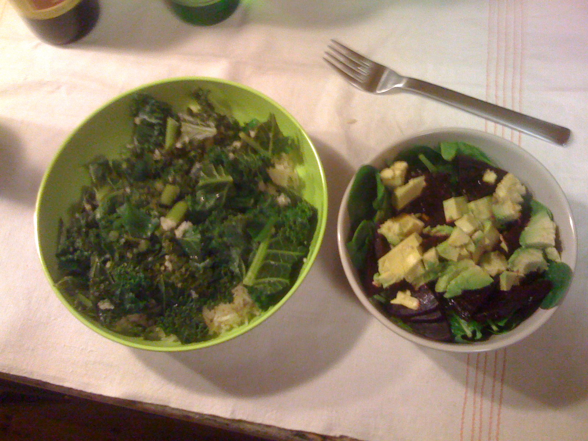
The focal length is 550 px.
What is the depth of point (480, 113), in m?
0.439
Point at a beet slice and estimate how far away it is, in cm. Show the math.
Location: (514, 300)
Edges: (473, 318), (551, 285)
Span in pixels = √((551 − 473)² + (318 − 285)²) = 85 px
Real span ≈ 5.2 cm
Distance = focal length × real span / span in pixels = 550 × 5.2 / 85 = 33.6 cm
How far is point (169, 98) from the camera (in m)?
0.422
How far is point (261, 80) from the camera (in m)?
0.473
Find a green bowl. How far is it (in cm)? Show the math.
Location: (110, 145)
Edges: (35, 213), (310, 140)
Span in pixels = √((310 − 35)² + (213 − 140)²) = 285 px
Real span ≈ 21.0 cm
Distance = focal length × real span / span in pixels = 550 × 21.0 / 285 = 40.5 cm
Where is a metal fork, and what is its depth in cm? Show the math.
Location: (393, 82)
Edges: (323, 57), (568, 139)
Span in pixels = √((568 − 323)² + (139 − 57)²) = 258 px
Real span ≈ 21.1 cm
Distance = focal length × real span / span in pixels = 550 × 21.1 / 258 = 45.0 cm
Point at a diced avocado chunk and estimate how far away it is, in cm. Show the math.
Location: (398, 261)
Edges: (376, 284), (420, 238)
Span in pixels = √((420 − 376)² + (284 − 238)²) = 64 px
Real span ≈ 4.0 cm
Distance = focal length × real span / span in pixels = 550 × 4.0 / 64 = 34.4 cm
